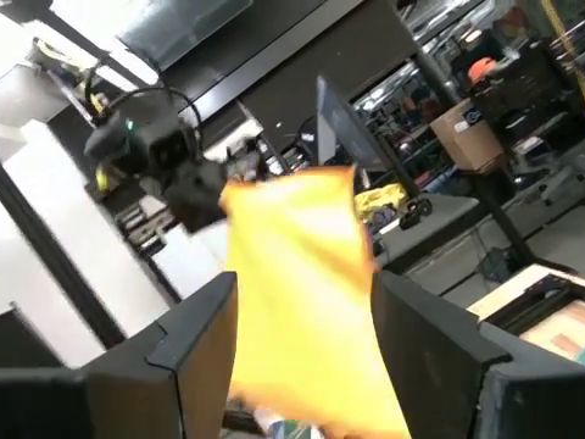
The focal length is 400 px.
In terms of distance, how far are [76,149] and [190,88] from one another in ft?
3.990

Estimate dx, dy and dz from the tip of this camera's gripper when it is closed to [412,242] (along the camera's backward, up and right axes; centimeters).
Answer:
(-98.2, -4.3, 31.9)

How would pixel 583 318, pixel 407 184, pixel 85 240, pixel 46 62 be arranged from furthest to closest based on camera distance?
pixel 85 240 → pixel 46 62 → pixel 407 184 → pixel 583 318

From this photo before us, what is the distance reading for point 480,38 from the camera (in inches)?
134.96

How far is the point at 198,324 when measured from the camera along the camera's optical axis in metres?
0.071

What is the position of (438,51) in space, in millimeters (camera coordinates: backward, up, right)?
(-3449, 1443, 1248)

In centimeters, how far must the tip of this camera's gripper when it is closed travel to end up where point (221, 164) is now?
33.8

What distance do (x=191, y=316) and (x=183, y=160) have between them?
0.378m

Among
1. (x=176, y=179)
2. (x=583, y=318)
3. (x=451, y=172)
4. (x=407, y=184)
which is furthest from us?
(x=451, y=172)

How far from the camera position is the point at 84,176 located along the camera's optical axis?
3.610 metres

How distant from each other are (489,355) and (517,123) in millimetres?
2434

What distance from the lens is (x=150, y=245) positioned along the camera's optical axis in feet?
1.371

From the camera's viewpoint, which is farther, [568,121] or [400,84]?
[400,84]

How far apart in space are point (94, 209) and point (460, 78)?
345.1 centimetres

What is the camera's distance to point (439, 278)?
320.9 centimetres

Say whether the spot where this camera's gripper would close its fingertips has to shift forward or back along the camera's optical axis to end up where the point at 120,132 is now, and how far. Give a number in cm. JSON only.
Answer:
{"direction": "forward", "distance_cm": 31.5}

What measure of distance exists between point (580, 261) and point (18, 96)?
13.727 feet

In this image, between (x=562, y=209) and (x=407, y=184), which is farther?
(x=562, y=209)

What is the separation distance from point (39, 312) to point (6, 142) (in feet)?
5.011

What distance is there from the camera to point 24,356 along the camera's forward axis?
2474 mm

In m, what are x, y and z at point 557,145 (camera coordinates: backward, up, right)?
(-2.353, 0.429, 1.536)

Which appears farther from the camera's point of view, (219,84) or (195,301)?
(219,84)

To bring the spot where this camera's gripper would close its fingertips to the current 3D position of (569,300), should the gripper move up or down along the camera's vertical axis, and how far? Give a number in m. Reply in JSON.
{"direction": "down", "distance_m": 0.122}

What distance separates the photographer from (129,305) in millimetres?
3354

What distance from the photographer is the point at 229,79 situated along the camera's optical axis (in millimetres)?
3506

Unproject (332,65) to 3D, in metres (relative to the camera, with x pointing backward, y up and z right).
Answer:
(-3.472, 1.348, 0.341)

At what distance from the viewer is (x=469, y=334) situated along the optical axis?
0.070 meters
